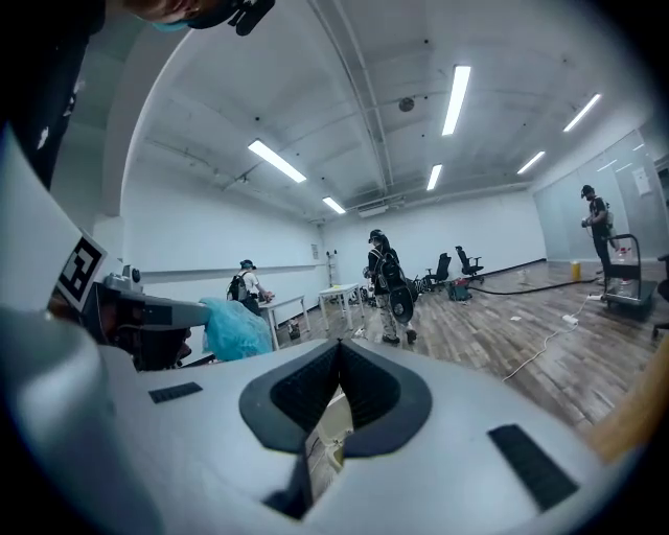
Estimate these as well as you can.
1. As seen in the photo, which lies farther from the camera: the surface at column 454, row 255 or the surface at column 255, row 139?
the surface at column 454, row 255
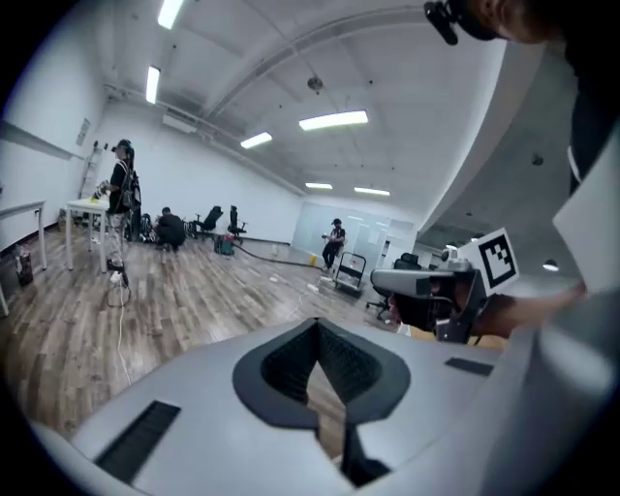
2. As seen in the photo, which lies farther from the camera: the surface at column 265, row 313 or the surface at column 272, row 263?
the surface at column 272, row 263
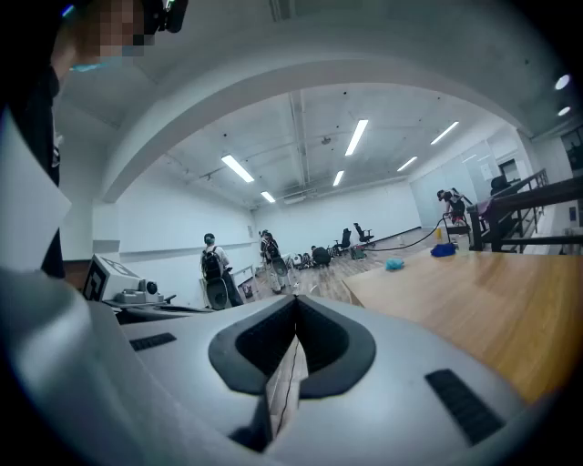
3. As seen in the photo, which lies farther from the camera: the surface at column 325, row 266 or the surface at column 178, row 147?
the surface at column 325, row 266
